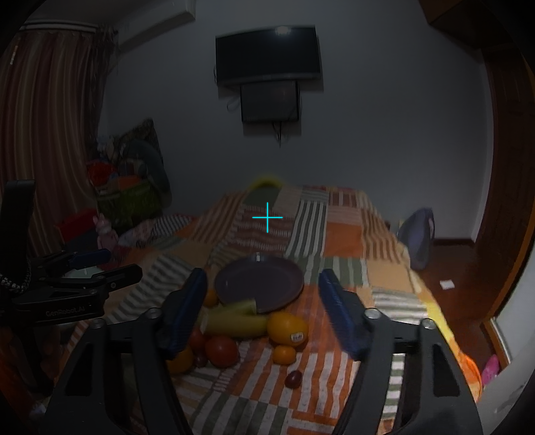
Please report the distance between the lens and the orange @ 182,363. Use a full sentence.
In camera coordinates, the orange @ 182,363 has a depth of 21.6 cm.

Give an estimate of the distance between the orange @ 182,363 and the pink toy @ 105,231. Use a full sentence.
The actual distance between the orange @ 182,363 and the pink toy @ 105,231 is close to 93.6 cm.

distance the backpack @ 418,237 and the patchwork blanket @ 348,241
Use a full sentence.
As the crow flies, the backpack @ 418,237 to the patchwork blanket @ 348,241 is 103.0 cm.

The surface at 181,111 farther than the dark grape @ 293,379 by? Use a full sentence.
Compared with the dark grape @ 293,379, the surface at 181,111 is farther from the lens by 119.9 cm.

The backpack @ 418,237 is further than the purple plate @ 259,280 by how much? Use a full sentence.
The depth of the backpack @ 418,237 exceeds that of the purple plate @ 259,280 by 68.8 cm.

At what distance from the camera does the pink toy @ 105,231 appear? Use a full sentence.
From the viewpoint of this photo, the pink toy @ 105,231 is 83.5 cm away.

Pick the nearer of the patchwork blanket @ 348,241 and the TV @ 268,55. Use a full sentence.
Of the patchwork blanket @ 348,241 and the TV @ 268,55, the one in front from the camera's view is the patchwork blanket.

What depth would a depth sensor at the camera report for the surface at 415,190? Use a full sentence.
The estimated depth of the surface at 415,190 from the camera is 128.0 cm.

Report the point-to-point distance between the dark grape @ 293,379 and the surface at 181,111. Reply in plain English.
Straight-line distance, the dark grape @ 293,379 to the surface at 181,111: 174.6 cm.

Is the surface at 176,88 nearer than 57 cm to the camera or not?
no

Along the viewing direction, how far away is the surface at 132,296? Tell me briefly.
The surface at 132,296 is at a depth of 39.7 cm.

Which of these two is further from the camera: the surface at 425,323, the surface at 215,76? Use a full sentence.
Looking at the surface at 425,323 and the surface at 215,76, the one further back is the surface at 215,76.

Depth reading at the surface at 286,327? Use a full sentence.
From where the picture was taken, the surface at 286,327 is about 26.0 cm away.

